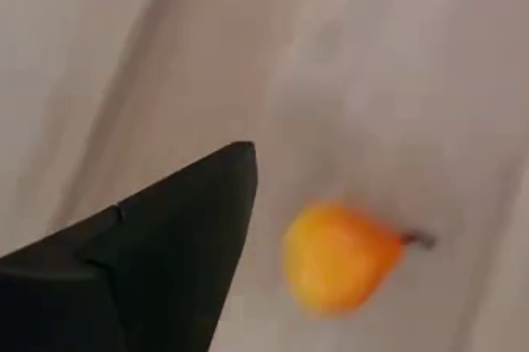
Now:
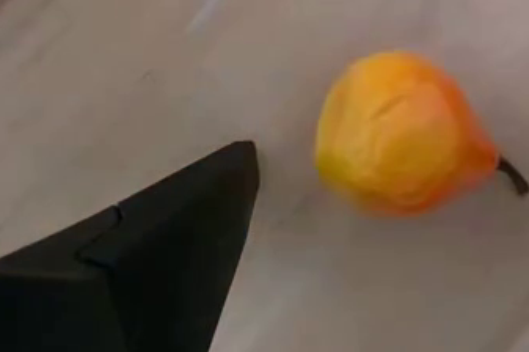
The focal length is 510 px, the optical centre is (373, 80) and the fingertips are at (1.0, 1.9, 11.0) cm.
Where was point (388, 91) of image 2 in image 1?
[319, 241]
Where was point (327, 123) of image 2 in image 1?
[291, 274]
